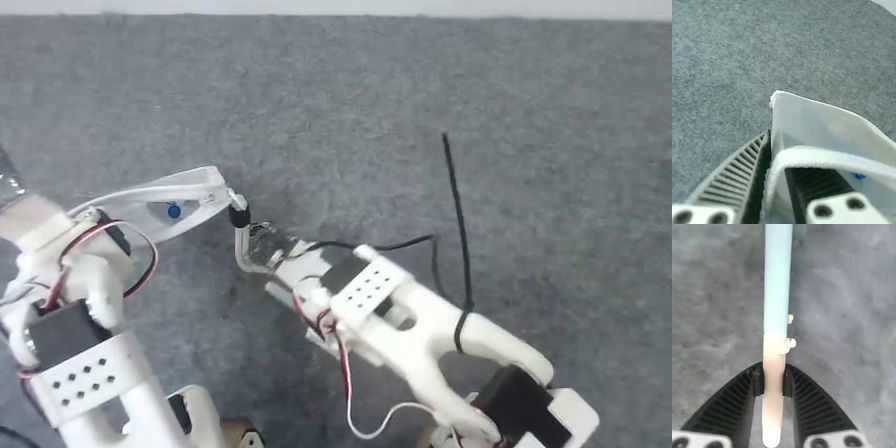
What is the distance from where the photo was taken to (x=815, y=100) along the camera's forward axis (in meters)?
0.29

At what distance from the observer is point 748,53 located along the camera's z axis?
0.32m

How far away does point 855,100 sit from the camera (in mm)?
298

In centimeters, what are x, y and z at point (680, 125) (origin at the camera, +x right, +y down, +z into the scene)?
(-12.9, 1.6, 27.2)

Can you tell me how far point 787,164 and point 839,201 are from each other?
32 mm

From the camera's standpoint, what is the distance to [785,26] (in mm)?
348

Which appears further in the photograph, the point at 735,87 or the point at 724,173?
the point at 735,87

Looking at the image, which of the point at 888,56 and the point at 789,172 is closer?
the point at 789,172

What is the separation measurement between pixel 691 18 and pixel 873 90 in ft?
0.99

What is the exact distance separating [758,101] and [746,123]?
0.03 metres

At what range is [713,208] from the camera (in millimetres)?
75

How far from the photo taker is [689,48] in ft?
1.04

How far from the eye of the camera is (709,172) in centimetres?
25.1

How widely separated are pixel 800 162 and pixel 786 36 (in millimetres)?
284

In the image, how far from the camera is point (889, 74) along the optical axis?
31.5 cm

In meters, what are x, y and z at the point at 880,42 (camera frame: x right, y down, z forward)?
(0.157, -0.114, 0.338)

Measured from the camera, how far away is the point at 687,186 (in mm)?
245

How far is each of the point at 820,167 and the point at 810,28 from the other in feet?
0.98

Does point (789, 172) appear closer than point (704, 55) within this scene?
Yes

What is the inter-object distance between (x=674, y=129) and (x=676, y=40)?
138 millimetres

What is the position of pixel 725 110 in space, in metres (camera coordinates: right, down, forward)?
(-0.076, -0.001, 0.281)
